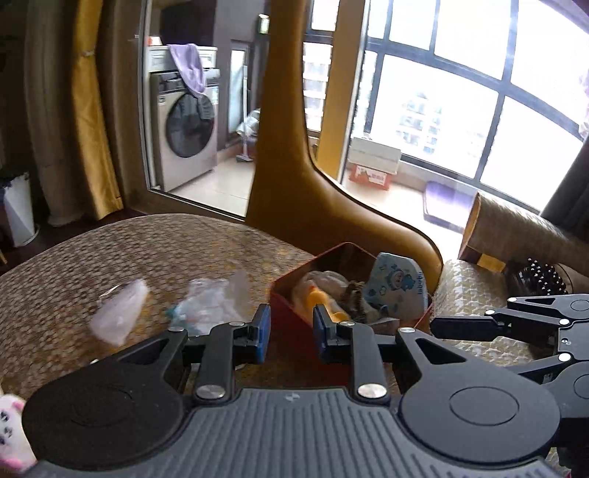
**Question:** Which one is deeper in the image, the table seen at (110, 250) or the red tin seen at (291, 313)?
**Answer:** the table

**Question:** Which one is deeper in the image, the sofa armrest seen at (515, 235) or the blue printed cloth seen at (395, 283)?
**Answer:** the sofa armrest

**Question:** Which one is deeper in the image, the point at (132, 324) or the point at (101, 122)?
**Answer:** the point at (101, 122)

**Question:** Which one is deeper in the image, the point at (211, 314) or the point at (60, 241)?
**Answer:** the point at (60, 241)

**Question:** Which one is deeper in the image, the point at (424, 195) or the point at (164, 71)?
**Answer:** the point at (424, 195)

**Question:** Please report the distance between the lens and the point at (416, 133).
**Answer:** 208.4 cm

